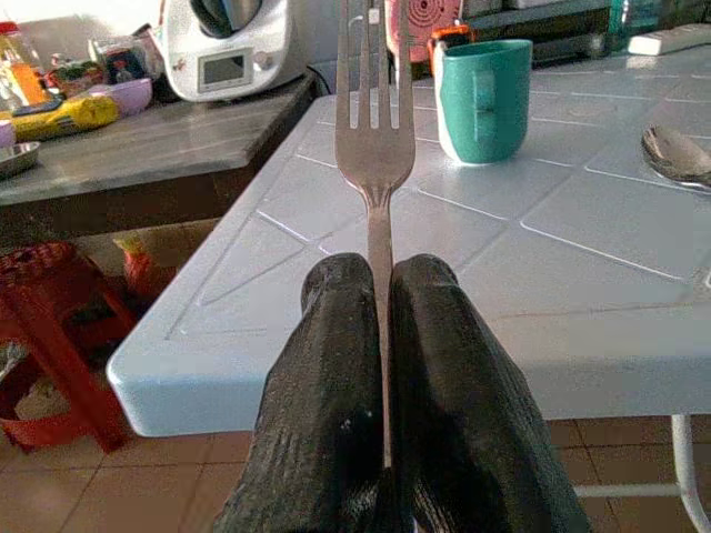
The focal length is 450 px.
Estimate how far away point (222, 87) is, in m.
0.877
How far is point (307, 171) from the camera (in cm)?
46.2
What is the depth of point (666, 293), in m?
0.210
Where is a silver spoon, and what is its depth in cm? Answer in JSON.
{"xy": [672, 154], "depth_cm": 30.9}
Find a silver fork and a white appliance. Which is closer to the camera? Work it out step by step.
Silver fork: at (373, 156), depth ~ 13.1 cm
White appliance: at (250, 60), depth ~ 87.3 cm
Comparison: 13.1 < 87.3
Answer: silver fork
